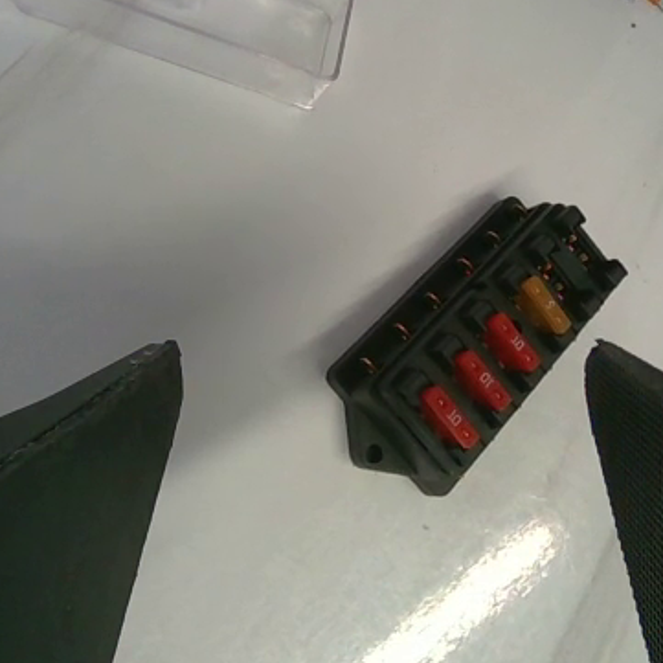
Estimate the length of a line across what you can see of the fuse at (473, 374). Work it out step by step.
Actual size: about 2.0 cm
Edges: (458, 355), (502, 410)
Size in pixels = sqrt((502 - 458)^2 + (410 - 355)^2) = 70 px
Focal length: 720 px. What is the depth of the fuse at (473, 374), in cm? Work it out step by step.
Distance = focal length * actual size / size in pixels = 720 * 2.0 / 70 = 20.6 cm
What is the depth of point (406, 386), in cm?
19.7
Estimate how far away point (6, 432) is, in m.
0.096
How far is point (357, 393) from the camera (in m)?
0.208
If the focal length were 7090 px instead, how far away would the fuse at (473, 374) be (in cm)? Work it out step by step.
Distance = focal length * actual size / size in pixels = 7090 * 2.0 / 70 = 202.6 cm
